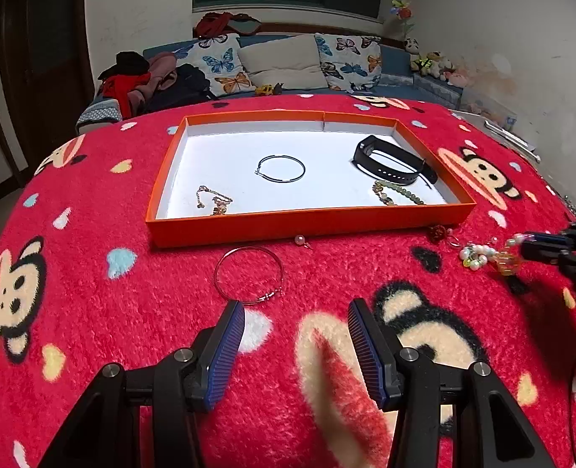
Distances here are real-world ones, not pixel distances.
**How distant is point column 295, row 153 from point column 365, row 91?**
approx. 172.2 centimeters

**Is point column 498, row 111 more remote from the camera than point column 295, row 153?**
yes

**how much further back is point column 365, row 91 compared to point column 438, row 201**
approx. 137.0 centimeters

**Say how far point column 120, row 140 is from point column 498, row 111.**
approx. 218.7 centimeters

